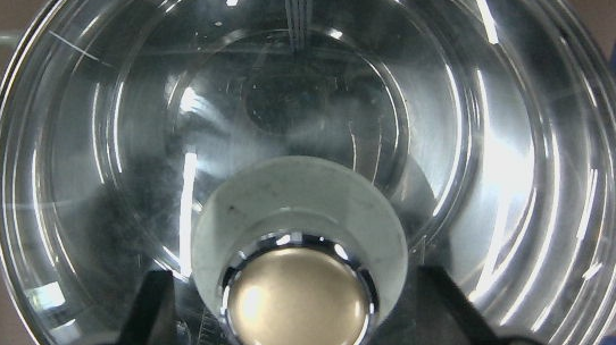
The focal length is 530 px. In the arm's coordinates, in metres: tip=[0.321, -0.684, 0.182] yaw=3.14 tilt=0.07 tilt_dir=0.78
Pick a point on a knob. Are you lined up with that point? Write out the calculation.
Knob: pixel (298, 310)
Where the gripper would land: (293, 289)
Error right in the image ≈ 0.001 m
Error up in the image ≈ 0.004 m
Image right, in the arm's axes = (cos(yaw), sin(yaw)) = (cos(3.14), sin(3.14)) = (-1.000, 0.002)
Image up, in the arm's axes = (-sin(yaw), cos(yaw)) = (-0.002, -1.000)
Move = error right × image right + error up × image up = 0.001 × (-1.000, 0.002) + 0.004 × (-0.002, -1.000) = (-0.001, -0.004) m
Target = tip + move = (0.321, -0.684) + (-0.001, -0.004) = (0.320, -0.688) m
Length of the move = √((-0.001)² + (-0.004)²) = 0.004 m
Lined up (within 0.02 m)? 0.004 < 0.02, so yes
